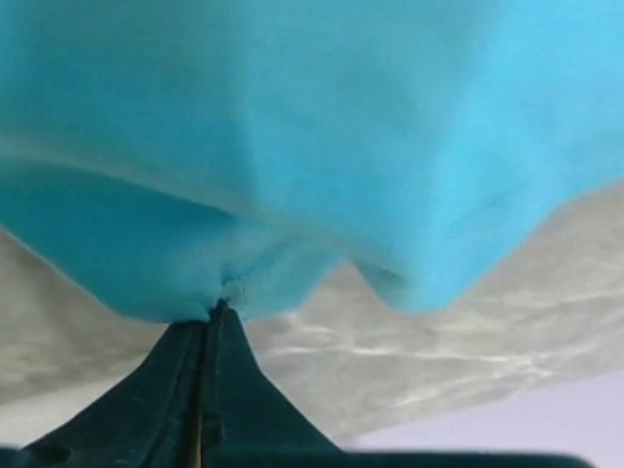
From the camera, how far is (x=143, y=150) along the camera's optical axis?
4.05 inches

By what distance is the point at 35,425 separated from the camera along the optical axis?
0.640ft

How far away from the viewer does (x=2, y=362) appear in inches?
6.40

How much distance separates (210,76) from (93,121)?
0.02 metres

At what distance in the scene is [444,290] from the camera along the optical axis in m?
0.20

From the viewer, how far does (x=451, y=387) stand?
0.35 metres

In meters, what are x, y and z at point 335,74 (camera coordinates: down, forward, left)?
(-0.023, 0.105, -0.003)

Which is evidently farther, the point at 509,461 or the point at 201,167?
the point at 201,167

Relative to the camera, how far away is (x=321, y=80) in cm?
10.5

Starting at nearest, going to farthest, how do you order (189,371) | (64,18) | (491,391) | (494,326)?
(64,18) < (189,371) < (494,326) < (491,391)

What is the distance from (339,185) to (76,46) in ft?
0.19

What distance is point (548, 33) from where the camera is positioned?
113 mm

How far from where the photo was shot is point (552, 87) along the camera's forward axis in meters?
0.13

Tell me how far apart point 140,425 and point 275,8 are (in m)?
0.05

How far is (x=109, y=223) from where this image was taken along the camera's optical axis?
12.1 centimetres

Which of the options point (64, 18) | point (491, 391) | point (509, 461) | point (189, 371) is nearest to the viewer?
point (509, 461)

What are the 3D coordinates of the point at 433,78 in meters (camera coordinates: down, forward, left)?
(-0.024, 0.113, -0.018)

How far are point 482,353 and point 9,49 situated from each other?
0.831 feet

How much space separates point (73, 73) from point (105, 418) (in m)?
0.04

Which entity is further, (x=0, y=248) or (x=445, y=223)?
(x=445, y=223)

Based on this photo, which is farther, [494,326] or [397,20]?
[494,326]

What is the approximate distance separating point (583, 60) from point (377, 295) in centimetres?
8.9

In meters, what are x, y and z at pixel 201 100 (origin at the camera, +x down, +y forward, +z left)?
(-0.019, 0.099, 0.016)
